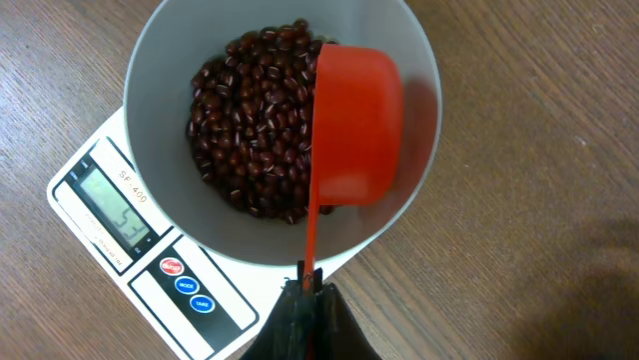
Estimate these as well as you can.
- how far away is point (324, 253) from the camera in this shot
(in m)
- 0.124 m
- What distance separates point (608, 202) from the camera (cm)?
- 20.0 cm
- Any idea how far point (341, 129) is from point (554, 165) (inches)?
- 6.7 in
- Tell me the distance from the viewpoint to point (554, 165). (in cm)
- 20.1 cm
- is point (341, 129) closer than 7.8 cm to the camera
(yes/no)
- no
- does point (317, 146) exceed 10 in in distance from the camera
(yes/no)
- no
